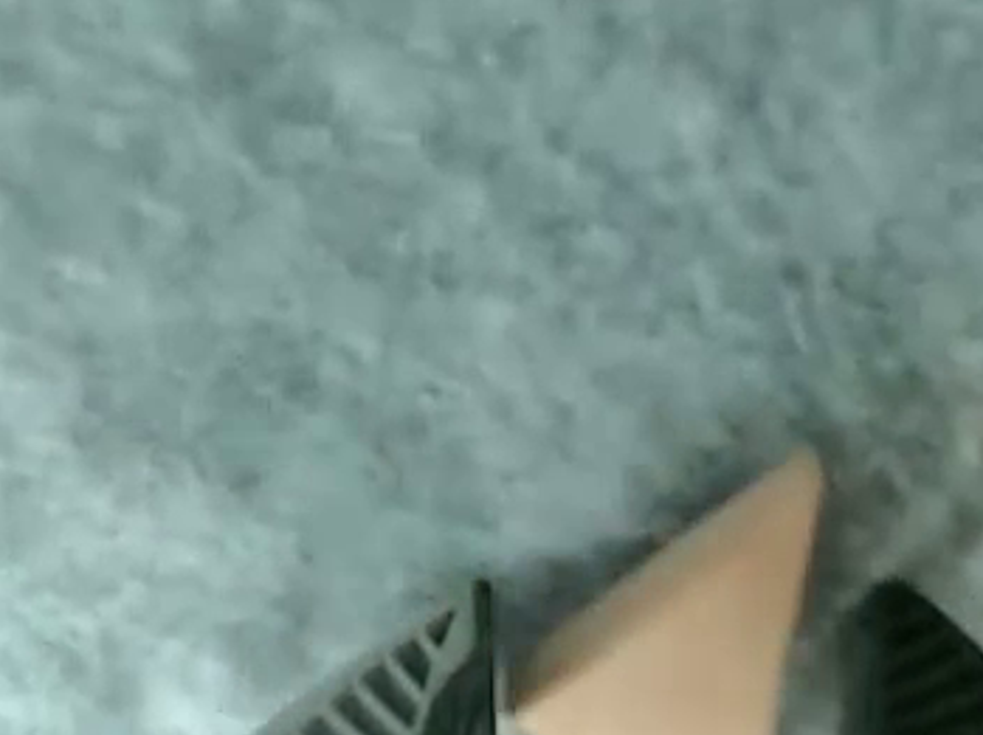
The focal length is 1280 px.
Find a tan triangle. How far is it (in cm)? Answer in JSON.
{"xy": [683, 674], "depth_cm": 10.5}
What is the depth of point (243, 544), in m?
0.108
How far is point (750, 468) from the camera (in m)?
0.107
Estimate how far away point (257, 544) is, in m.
0.108
